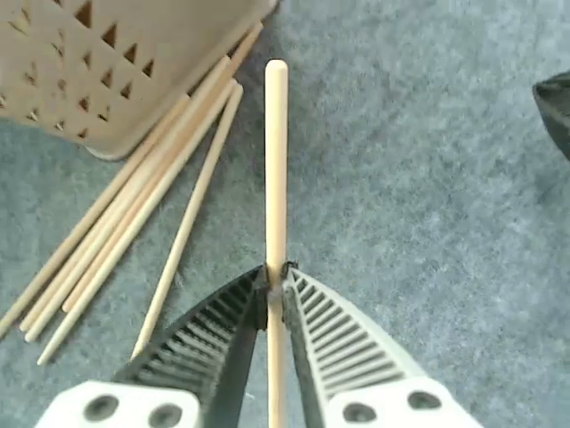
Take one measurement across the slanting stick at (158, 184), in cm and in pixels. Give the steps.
Real span ≈ 19.4 cm
Edges: (38, 358), (230, 81)
Apparent span = sqrt((230 - 38)^2 + (358 - 81)^2) = 337 px
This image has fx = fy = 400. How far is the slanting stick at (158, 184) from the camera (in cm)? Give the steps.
Distance = focal length * real span / apparent span = 400 * 19.4 / 337 = 23.0 cm
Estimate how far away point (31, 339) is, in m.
0.234
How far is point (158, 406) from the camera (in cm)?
7.2
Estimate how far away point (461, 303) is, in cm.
19.5
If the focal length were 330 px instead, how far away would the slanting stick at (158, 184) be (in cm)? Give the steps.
Distance = focal length * real span / apparent span = 330 * 19.4 / 337 = 19.0 cm
